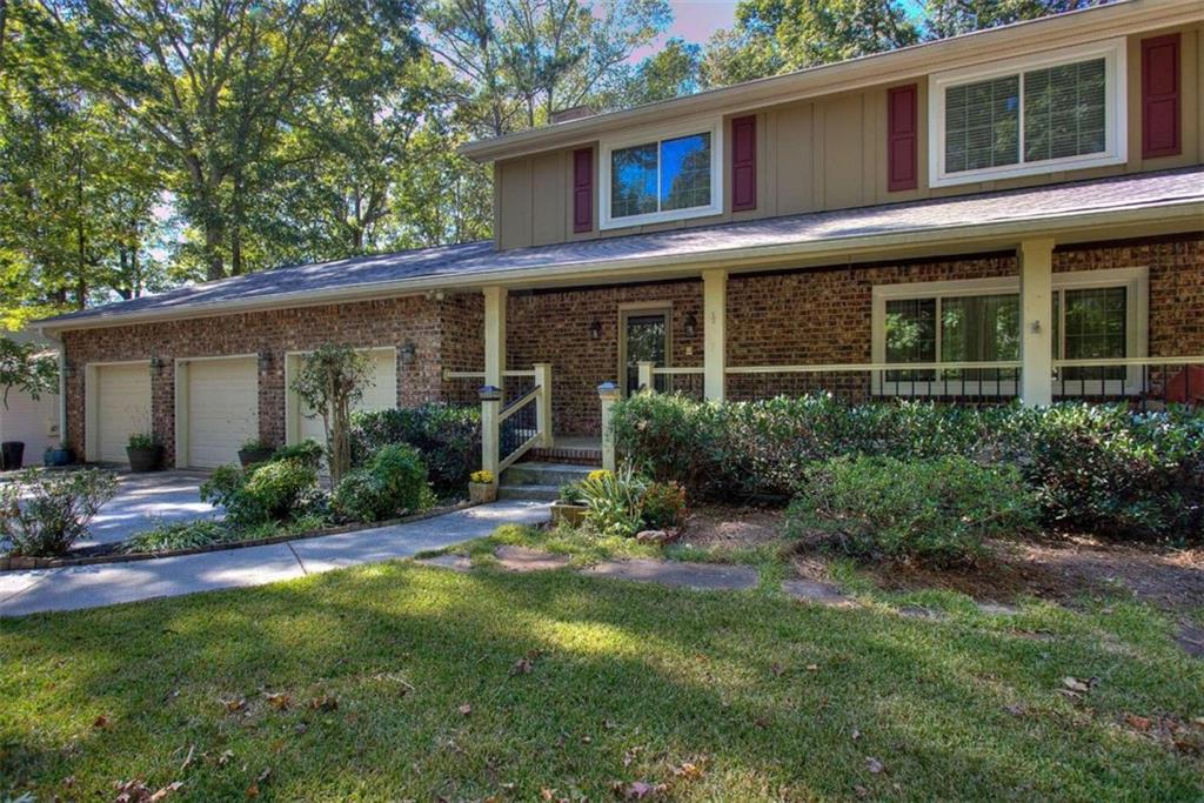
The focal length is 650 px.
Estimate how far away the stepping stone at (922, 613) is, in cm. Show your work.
Edge pixels: (896, 609), (943, 616)
True size ~ 27.7 cm
Size in pixels = sqrt((943 - 896)**2 + (616 - 609)**2) = 48 px
Distance = focal length * true size / size in pixels = 650 * 27.7 / 48 = 375.1 cm
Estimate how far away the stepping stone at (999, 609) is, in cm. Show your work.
Edge pixels: (976, 607), (1016, 611)
True size ~ 24.4 cm
Size in pixels = sqrt((1016 - 976)**2 + (611 - 607)**2) = 40 px
Distance = focal length * true size / size in pixels = 650 * 24.4 / 40 = 396.5 cm
